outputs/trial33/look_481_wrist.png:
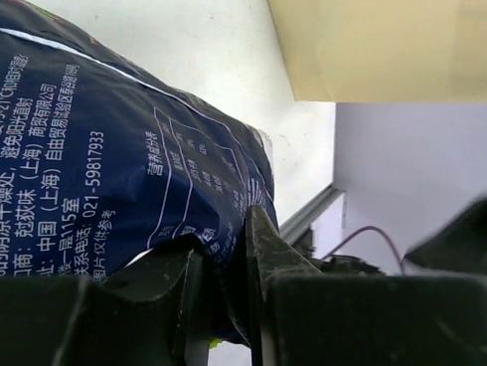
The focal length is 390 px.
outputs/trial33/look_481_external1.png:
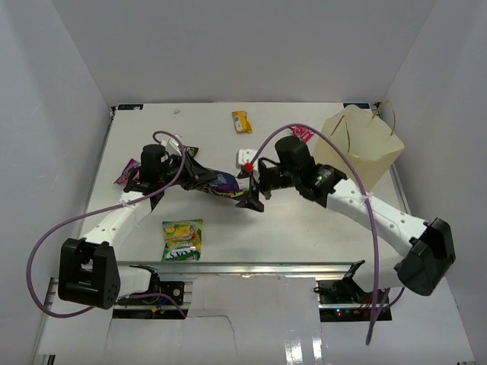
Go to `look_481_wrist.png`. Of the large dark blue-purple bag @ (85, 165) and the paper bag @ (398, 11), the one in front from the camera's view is the large dark blue-purple bag.
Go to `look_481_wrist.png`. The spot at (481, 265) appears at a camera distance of 18.9 cm.
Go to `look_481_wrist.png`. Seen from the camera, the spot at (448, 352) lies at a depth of 3.0 cm.
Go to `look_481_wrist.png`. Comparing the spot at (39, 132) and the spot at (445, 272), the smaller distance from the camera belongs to the spot at (39, 132).
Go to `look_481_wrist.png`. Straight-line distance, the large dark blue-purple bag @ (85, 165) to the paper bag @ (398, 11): 39.8 cm.
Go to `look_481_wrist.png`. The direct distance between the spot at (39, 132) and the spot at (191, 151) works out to 4.3 cm.
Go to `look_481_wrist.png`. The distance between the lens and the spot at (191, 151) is 12.2 cm.
